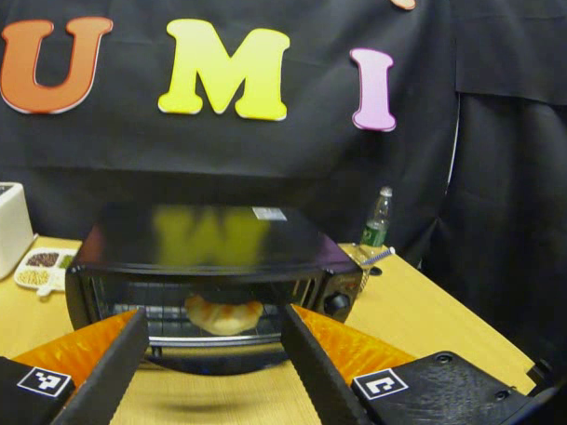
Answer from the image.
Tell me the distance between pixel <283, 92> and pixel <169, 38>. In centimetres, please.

My estimate is 33.7 cm.

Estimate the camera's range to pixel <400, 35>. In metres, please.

About 0.737 m from the camera.

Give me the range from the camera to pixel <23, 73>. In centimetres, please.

Roughly 43.2 cm from the viewpoint.

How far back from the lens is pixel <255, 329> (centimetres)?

About 35.4 cm.

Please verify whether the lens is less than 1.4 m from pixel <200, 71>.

yes

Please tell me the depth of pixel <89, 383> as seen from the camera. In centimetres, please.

Close to 6.6 cm.

